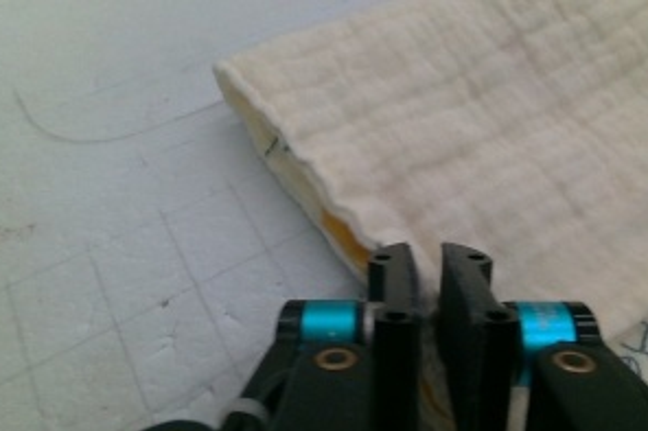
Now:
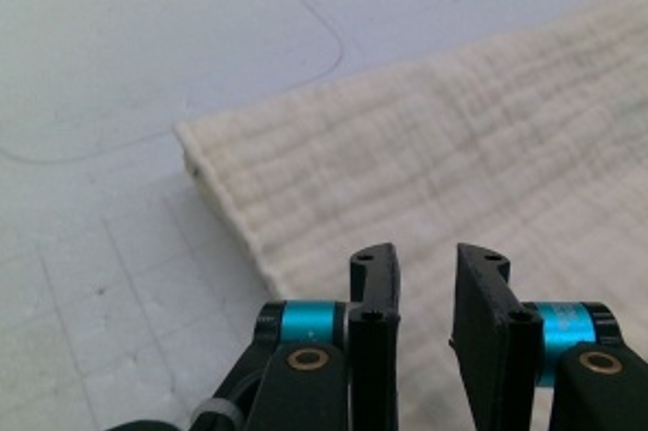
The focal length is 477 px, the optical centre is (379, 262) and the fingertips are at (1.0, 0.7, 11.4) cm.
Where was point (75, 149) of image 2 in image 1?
[121, 125]
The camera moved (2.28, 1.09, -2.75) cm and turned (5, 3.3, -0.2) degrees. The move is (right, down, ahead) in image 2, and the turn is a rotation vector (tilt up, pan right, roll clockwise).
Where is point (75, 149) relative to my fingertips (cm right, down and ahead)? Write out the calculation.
Same point in image 1: (121, 125)
Lens distortion: small, but there's too little parallax to triangulate reliably
Depth: about 16.8 cm
Right of the camera = (x - centre x) * depth / focal length = (75 - 379) * 16.8 / 477 = -10.7 cm
Down from the camera = (y - centre y) * depth / focal length = (149 - 262) * 16.8 / 477 = -4.0 cm
From the fingertips = (right, down, depth) - fingertips = (-10.7, -4.0, 16.8) - (1.0, 0.7, 11.4) = (-11.7, -4.7, 5.4) cm
Between the fingers? no
